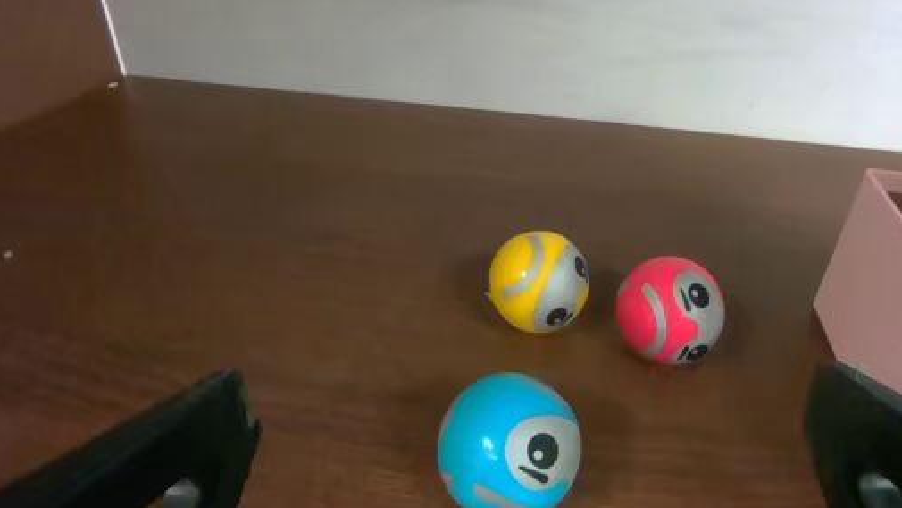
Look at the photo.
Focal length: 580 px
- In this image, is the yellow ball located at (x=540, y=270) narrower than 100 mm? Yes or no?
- Yes
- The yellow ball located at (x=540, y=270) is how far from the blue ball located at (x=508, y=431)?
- Approx. 112 mm
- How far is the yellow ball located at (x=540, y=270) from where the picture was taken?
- Approx. 321 mm
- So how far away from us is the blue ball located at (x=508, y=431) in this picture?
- Approx. 221 mm
